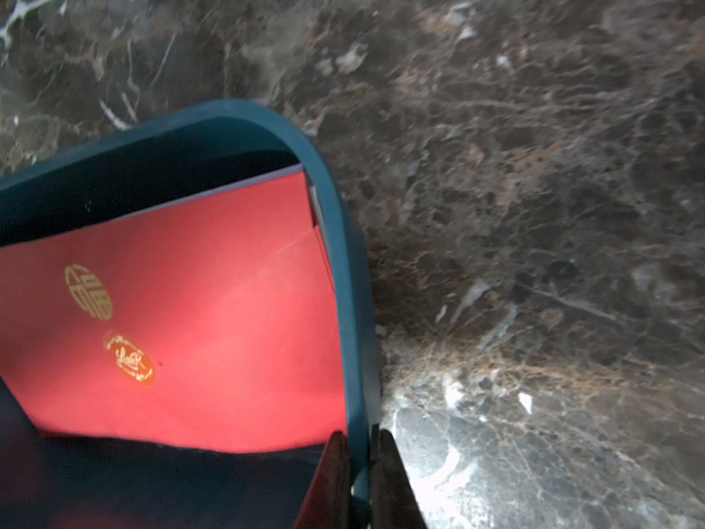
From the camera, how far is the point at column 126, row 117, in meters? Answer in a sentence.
Seen from the camera, the point at column 126, row 117 lies at a depth of 0.214 meters.
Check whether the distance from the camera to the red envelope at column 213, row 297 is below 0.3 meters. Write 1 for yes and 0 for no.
1
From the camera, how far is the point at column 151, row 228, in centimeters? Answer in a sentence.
Seen from the camera, the point at column 151, row 228 lies at a depth of 11.8 centimeters.
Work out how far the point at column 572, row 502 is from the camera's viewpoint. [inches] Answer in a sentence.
The z-distance from the camera to the point at column 572, row 502 is 4.8 inches.
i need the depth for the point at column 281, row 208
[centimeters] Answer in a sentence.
From where the picture was taken, the point at column 281, row 208 is about 10.1 centimeters away.
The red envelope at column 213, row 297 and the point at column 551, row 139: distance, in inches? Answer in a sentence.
From the red envelope at column 213, row 297 to the point at column 551, row 139 it is 6.1 inches.
